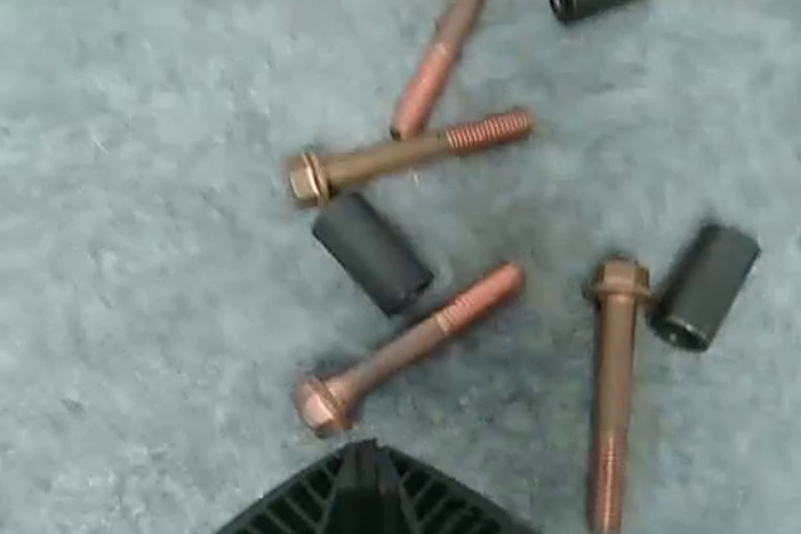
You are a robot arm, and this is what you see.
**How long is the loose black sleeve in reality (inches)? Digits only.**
1.4

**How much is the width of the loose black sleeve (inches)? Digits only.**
0.7

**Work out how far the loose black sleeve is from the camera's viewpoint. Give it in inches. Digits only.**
8.4

